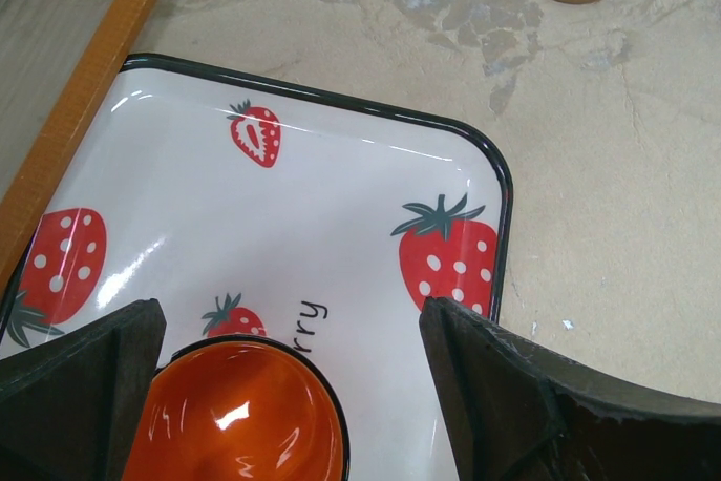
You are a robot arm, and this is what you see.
**left or right to line up w/ the strawberry tray seen at (287, 207)?
A. right B. left**
B.

**From the tips of the fingers, how far forward along the approach axis is the strawberry tray seen at (287, 207)?
A. 11.3cm B. 21.8cm**
A.

**For alignment with the orange cup seen at (231, 434), what lateral step should the arm take?
A. left by 3.4cm B. right by 3.4cm**
A.

**Depth to the orange cup seen at (231, 434), please.
A. 14.1cm B. 21.9cm**
B.

